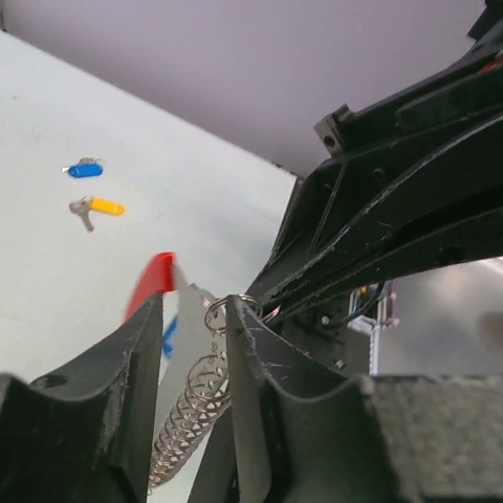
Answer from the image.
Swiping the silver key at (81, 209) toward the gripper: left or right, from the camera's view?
right

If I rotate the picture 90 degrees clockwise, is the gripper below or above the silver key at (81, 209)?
below

